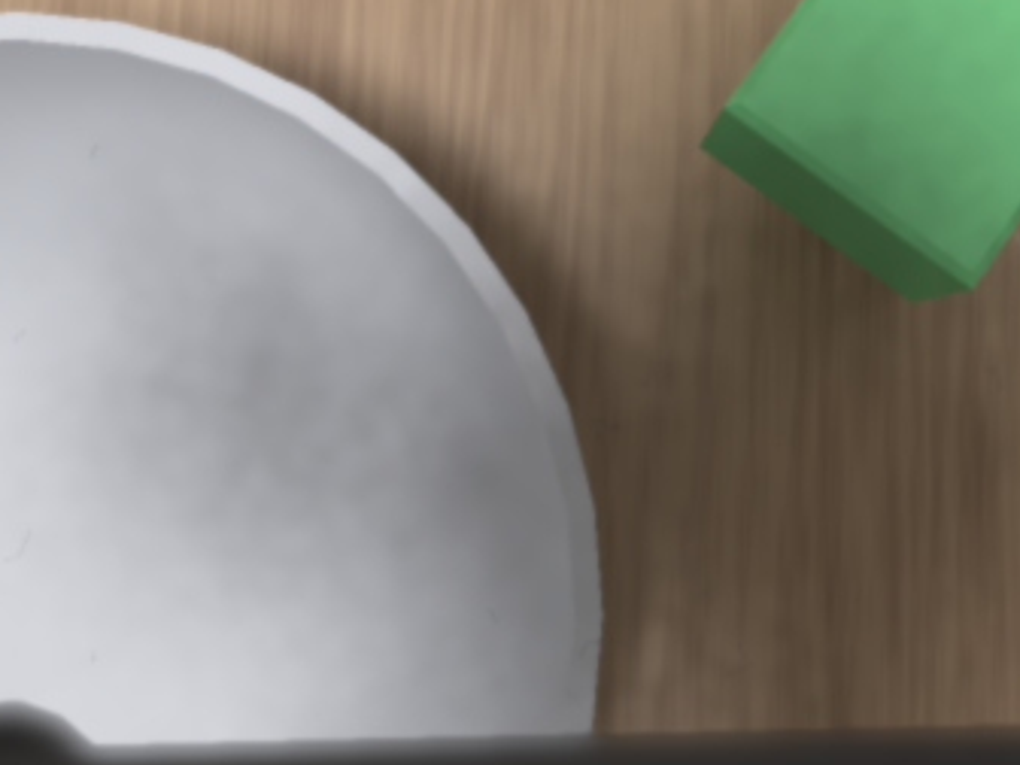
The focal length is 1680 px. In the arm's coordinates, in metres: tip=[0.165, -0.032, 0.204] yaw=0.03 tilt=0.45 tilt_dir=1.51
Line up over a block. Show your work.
Block: at (918, 95)
Spot straight below the gripper: (584, 372)
Offset right in the picture: about 0.038 m
Offset up in the picture: about 0.032 m
Picture right, in the arm's axes = (cos(yaw), sin(yaw)) = (cos(0.03), sin(0.03)) = (1.000, 0.030)
Picture up, in the arm's axes = (-sin(yaw), cos(yaw)) = (-0.030, 1.000)
Move = offset right * picture right + offset up * picture up = 0.038 * (1.000, 0.030) + 0.032 * (-0.030, 1.000) = (0.037, 0.033) m
Goal = tip + move = (0.165, -0.032) + (0.037, 0.033) = (0.202, 0.001) m
Length of the move = sqrt(0.037^2 + 0.033^2) = 0.050 m
Lined up before moving (within 0.02 m)? 0.050 >= 0.02, so no
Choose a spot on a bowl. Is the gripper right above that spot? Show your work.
Bowl: at (125, 411)
Spot straight below the gripper: (584, 372)
Offset right in the picture: about -0.060 m
Offset up in the picture: about -0.003 m
Picture right, in the arm's axes = (cos(yaw), sin(yaw)) = (cos(0.03), sin(0.03)) = (1.000, 0.030)
Picture up, in the arm's axes = (-sin(yaw), cos(yaw)) = (-0.030, 1.000)
Move = offset right * picture right + offset up * picture up = -0.060 * (1.000, 0.030) + (-0.003) * (-0.030, 1.000) = (-0.060, -0.005) m
Goal = tip + move = (0.165, -0.032) + (-0.060, -0.005) = (0.105, -0.037) m
Length of the move = sqrt((-0.060)^2 + (-0.005)^2) = 0.060 m
Lined up (within 0.02 m)? 0.060 >= 0.02, so no
